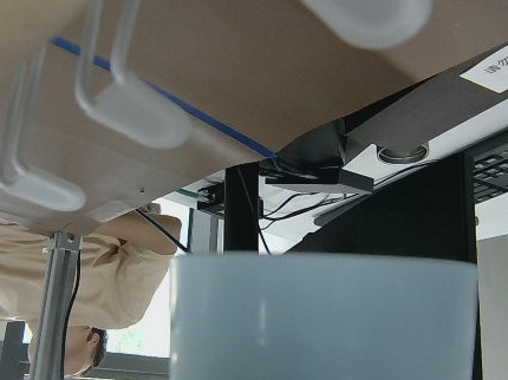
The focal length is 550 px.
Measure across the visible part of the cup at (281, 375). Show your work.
True size ≈ 7.0 cm
Edges: (171, 375), (470, 375)
Apparent size = 470 - 171 = 299 px
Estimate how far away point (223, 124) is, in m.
0.455
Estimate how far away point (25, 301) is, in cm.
134.5
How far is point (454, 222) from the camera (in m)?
0.413
